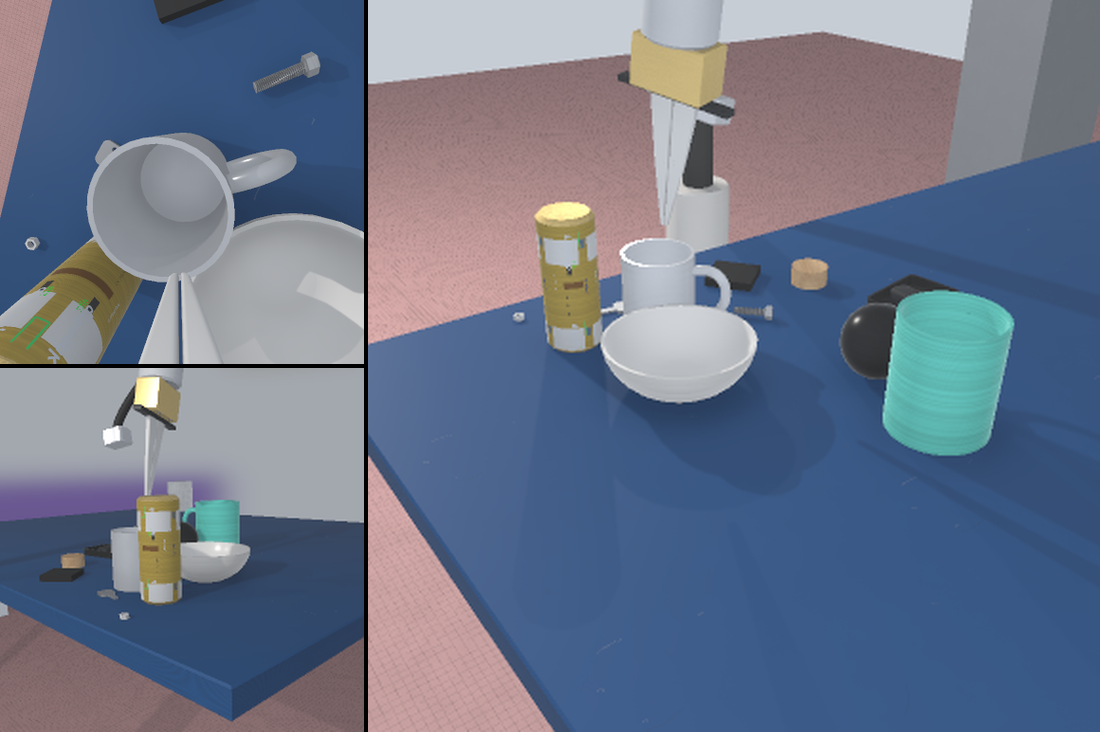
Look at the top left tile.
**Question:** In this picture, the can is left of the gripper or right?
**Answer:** left

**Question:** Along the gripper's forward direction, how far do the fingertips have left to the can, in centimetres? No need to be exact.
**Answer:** approx. 2 cm

